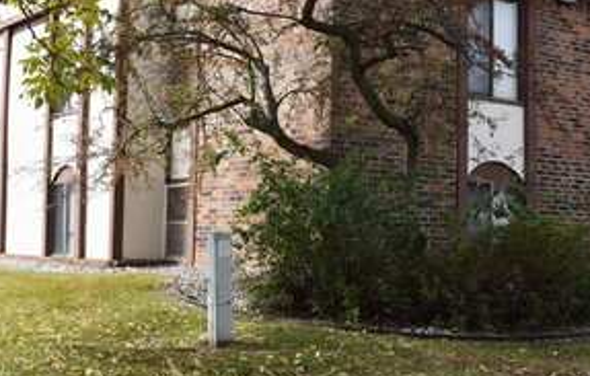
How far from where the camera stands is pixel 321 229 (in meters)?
10.4

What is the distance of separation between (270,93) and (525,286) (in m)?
3.87

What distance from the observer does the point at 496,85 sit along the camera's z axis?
15.2 metres

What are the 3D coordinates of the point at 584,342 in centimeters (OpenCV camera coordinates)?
(274, 145, 976)

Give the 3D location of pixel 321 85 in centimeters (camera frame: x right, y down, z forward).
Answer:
(33, -126, 1268)

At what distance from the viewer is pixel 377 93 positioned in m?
12.2

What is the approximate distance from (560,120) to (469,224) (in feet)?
15.7

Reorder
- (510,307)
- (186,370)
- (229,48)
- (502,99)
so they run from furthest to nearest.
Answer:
(502,99) > (229,48) > (510,307) > (186,370)

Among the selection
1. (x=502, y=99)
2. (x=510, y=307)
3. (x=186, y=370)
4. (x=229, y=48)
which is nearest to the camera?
(x=186, y=370)

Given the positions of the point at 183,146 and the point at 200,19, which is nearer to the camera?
the point at 200,19

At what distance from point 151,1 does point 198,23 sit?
2.31 ft

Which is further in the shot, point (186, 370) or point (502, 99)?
point (502, 99)

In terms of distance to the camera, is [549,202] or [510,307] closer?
[510,307]

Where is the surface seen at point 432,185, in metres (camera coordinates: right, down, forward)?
(1.87, -0.03, 14.04)

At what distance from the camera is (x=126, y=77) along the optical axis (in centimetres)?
1245

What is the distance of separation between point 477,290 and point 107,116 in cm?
917

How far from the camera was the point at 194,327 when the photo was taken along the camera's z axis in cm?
964

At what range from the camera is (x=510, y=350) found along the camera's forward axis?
9166 mm

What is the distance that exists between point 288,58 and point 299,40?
37 centimetres

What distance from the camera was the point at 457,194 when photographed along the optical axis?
46.9 feet

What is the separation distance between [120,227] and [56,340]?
8189mm

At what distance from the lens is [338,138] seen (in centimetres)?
1316

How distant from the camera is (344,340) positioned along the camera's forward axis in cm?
910
